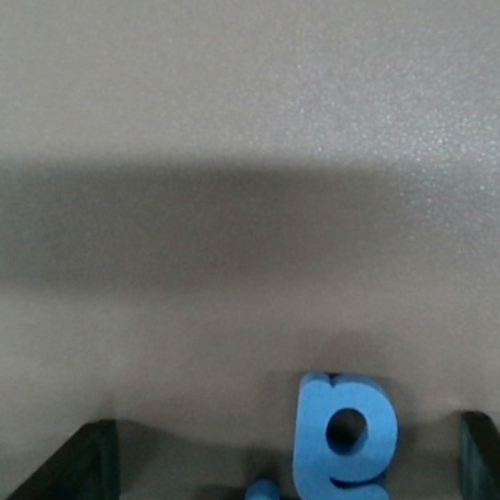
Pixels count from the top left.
Prompt: how far sideways is the small blue foam letter at pixel (x=340, y=481) from the tool tip
Response: Around 1.4 cm right.

